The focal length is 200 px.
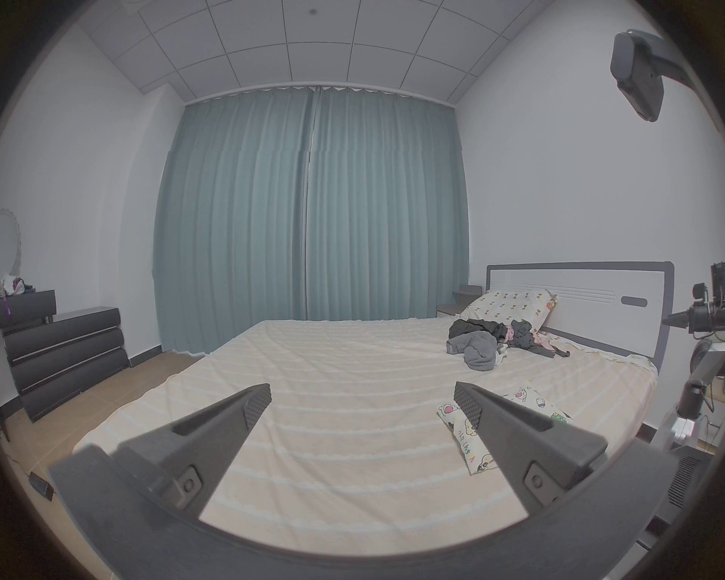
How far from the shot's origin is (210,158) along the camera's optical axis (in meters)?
1.429

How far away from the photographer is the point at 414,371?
0.694 m

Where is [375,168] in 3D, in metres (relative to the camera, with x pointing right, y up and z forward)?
(0.133, 1.178, 1.704)

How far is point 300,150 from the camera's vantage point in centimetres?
158.1

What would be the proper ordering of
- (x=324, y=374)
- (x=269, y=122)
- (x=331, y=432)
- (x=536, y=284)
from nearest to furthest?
1. (x=331, y=432)
2. (x=324, y=374)
3. (x=536, y=284)
4. (x=269, y=122)

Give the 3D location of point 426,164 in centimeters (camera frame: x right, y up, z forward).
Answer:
(68.9, 132.6, 178.2)

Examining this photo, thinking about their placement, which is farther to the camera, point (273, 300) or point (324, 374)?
point (273, 300)

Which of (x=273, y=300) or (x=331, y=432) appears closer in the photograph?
(x=331, y=432)

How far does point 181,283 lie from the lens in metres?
1.511

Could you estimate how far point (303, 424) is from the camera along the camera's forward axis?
0.412m

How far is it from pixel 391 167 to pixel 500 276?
4.723ft

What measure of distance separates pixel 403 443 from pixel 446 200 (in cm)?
213.8

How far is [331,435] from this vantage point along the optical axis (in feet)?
1.259

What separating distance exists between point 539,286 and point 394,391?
4.243 ft

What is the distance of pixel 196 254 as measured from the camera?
1516 millimetres

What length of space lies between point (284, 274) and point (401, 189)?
1.368 meters

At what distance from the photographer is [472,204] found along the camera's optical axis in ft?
5.920

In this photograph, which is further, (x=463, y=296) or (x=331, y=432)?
(x=463, y=296)

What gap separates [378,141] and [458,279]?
1687 mm

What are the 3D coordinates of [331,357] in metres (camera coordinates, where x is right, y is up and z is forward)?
(-0.131, -0.295, 0.838)

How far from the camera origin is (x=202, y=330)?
1.586 metres

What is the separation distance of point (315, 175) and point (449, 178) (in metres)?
1.414

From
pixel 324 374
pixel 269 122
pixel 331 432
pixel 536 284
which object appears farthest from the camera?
pixel 269 122
